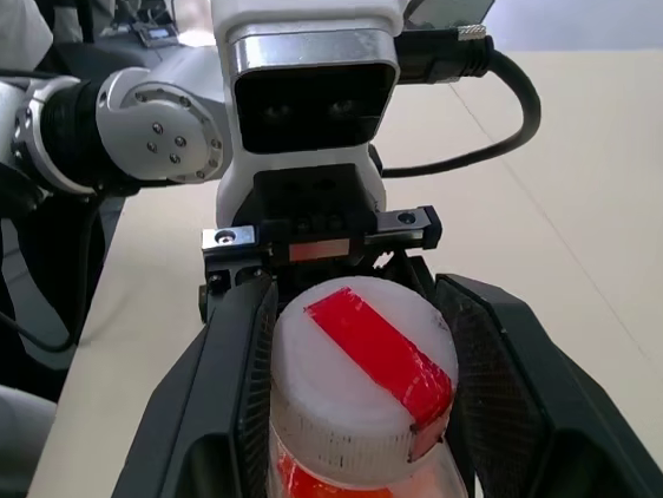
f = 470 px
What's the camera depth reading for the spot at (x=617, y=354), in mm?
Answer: 324mm
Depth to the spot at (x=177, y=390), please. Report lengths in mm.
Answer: 65mm
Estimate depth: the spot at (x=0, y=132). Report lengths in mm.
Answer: 243mm
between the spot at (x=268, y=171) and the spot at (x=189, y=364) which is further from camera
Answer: The spot at (x=268, y=171)
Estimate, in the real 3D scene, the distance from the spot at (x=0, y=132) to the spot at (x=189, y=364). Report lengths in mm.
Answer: 249mm
